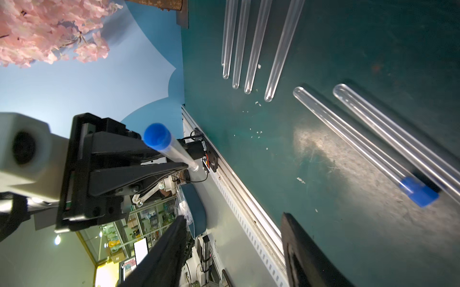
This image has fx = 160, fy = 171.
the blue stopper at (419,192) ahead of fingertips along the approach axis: 3.9 centimetres
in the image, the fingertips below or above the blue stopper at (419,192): below
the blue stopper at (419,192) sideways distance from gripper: right 15.8 centimetres
